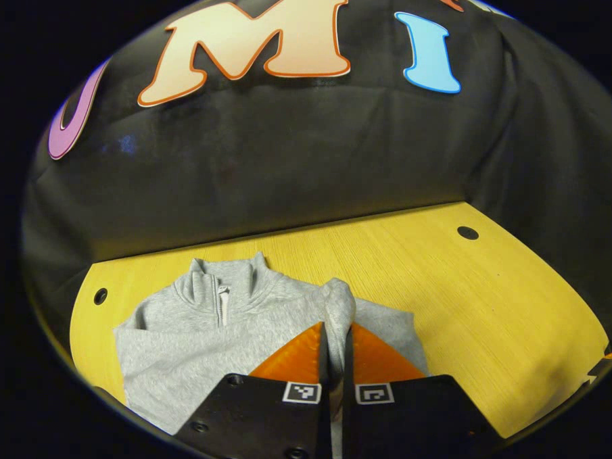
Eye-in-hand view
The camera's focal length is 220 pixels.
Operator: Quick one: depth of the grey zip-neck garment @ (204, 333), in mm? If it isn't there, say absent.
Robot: 212 millimetres, roughly.
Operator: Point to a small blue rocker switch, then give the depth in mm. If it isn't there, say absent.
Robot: absent
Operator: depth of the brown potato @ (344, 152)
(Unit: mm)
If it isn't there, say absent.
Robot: absent
